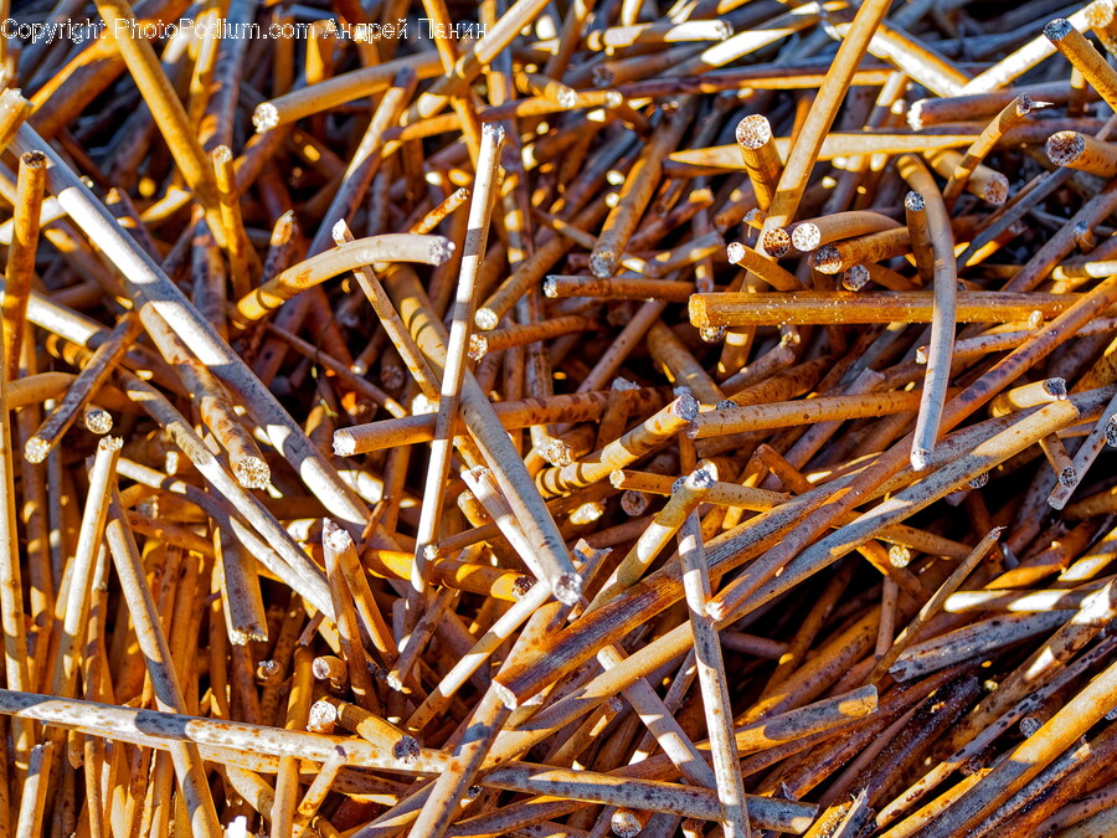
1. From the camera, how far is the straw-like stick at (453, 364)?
It's roughly 36.3 centimetres from the lens.
